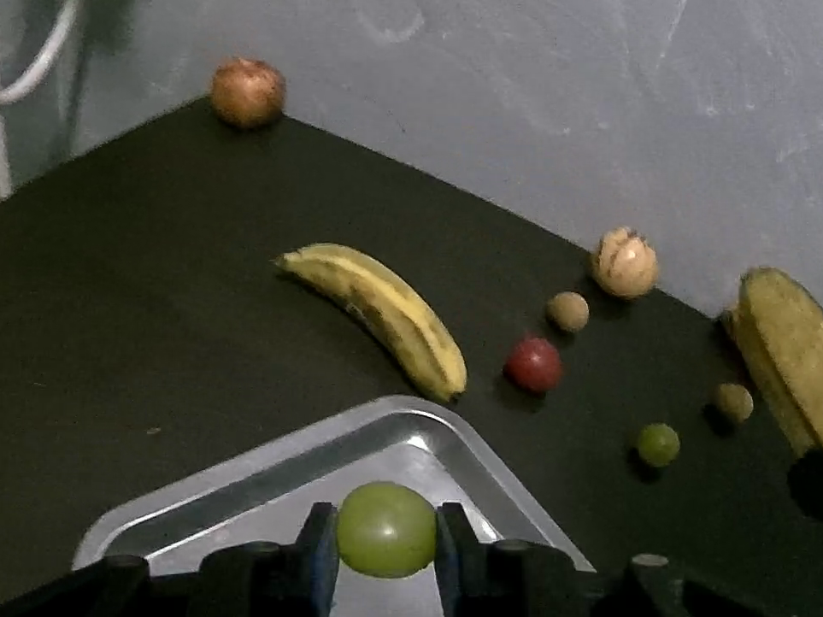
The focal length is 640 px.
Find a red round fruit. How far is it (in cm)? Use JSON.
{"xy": [532, 364], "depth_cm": 35.6}
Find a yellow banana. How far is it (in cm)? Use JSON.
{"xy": [379, 316], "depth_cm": 35.4}
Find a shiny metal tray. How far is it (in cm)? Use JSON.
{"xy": [465, 449], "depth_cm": 31.5}
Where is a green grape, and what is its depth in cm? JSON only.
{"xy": [386, 529], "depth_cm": 15.2}
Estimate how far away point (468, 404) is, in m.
0.36
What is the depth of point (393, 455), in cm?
31.8
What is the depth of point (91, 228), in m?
0.38
